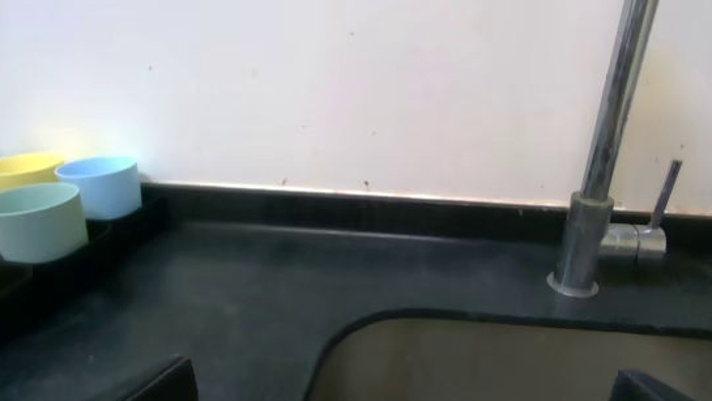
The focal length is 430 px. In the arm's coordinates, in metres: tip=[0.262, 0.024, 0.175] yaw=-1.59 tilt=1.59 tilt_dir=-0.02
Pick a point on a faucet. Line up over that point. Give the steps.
Faucet: at (593, 237)
Spot straight below the gripper: below the picture
Error right in the picture ≈ 0.160 m
Error up in the picture ≈ 0.267 m
Picture right, in the arm's axes = (cos(yaw), sin(yaw)) = (cos(-1.59), sin(-1.59)) = (-0.019, -1.000)
Picture up, in the arm's axes = (-sin(yaw), cos(yaw)) = (1.000, -0.019)
Move = error right × picture right + error up × picture up = 0.160 × (-0.019, -1.000) + 0.267 × (1.000, -0.019) = (0.264, -0.165) m
Goal = tip + move = (0.262, 0.024) + (0.264, -0.165) = (0.526, -0.141) m
Distance to move = √(0.264² + (-0.165)²) = 0.311 m
Lined up already (within 0.02 m)? 0.311 ≥ 0.02, so no
